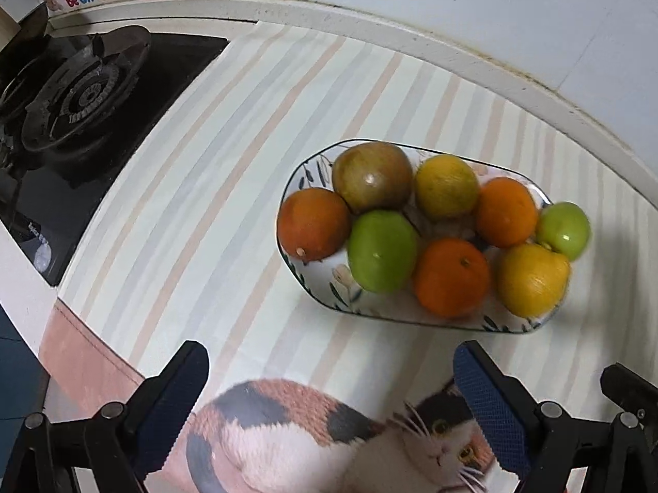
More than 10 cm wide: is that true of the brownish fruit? No.
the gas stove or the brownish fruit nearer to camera The closer one is the brownish fruit.
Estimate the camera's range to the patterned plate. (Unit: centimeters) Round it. Estimated at 28 cm.
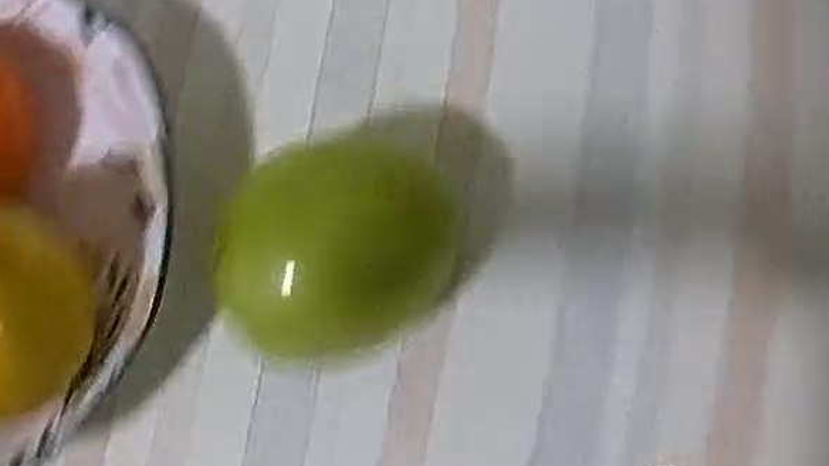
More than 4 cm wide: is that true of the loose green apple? Yes.
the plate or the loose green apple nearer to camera The closer one is the loose green apple.
